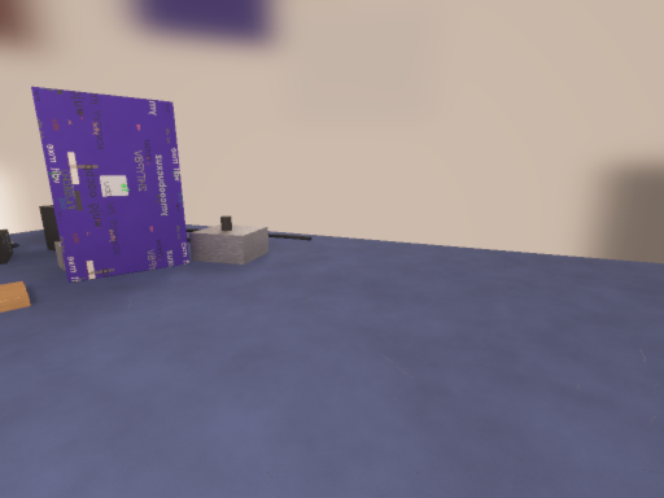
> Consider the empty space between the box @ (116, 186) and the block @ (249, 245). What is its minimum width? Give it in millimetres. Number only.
7
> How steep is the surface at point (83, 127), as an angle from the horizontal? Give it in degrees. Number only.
90
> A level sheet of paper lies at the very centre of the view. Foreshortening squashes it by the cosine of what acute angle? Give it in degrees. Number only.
77
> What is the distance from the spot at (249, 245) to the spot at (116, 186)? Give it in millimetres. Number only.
172
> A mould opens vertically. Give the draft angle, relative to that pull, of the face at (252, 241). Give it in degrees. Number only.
0
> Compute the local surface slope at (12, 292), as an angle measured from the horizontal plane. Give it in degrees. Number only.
1
